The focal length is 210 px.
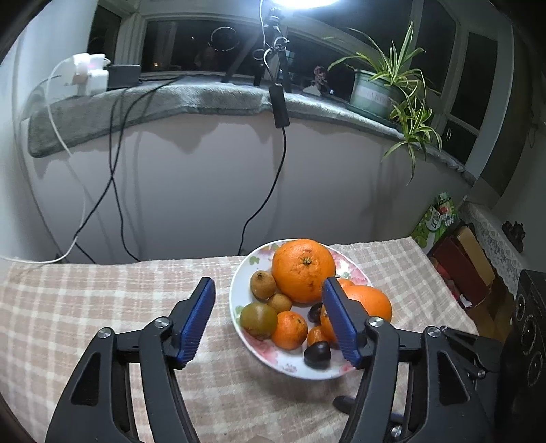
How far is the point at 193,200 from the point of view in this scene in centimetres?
36.2

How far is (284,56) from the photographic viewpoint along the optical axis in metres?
0.292

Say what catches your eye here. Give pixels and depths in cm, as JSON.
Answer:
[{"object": "dark plum", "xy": [317, 354], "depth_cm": 15.3}, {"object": "checked beige cloth", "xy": [102, 307], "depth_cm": 16.9}, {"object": "small mandarin", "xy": [289, 330], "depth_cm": 17.3}, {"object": "kiwi", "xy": [258, 319], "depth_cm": 16.7}, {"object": "potted plant", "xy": [386, 89], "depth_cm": 34.6}, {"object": "flowered white plate", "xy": [239, 317], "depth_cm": 18.4}]

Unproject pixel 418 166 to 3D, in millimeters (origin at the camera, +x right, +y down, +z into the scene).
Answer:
(429, -175, 476)

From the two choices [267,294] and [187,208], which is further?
[187,208]

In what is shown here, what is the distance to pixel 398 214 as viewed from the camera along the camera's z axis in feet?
1.993

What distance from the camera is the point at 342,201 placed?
48.2cm

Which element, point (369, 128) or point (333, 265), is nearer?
point (333, 265)

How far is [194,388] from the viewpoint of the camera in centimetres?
14.2

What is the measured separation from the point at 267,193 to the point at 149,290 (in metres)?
0.275

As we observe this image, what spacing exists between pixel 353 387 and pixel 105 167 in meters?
0.460

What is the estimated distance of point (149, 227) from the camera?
0.367 m

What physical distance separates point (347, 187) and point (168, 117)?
390 millimetres

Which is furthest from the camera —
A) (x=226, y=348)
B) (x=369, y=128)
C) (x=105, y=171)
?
(x=369, y=128)

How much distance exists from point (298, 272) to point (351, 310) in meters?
0.119

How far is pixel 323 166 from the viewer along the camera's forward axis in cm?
39.5

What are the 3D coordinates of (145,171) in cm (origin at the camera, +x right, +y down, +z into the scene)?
(-20.3, -9.1, 29.3)

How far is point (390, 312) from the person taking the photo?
0.548 ft
